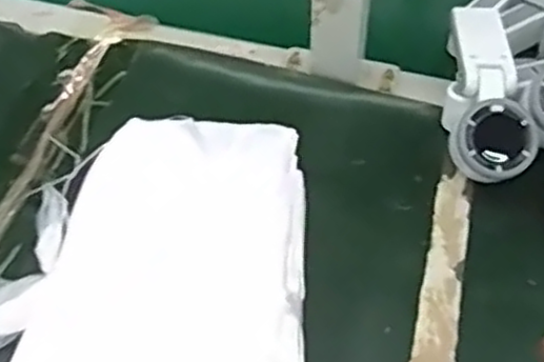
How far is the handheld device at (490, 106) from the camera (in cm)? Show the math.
Edges: (453, 9), (508, 180)
Actual span ≈ 14.2 cm
Span in pixels = sqrt((508 - 453)^2 + (180 - 9)^2) = 180 px
Focal length ≈ 730 px
Distance from the camera = focal length * actual span / span in pixels = 730 * 14.2 / 180 = 57.6 cm
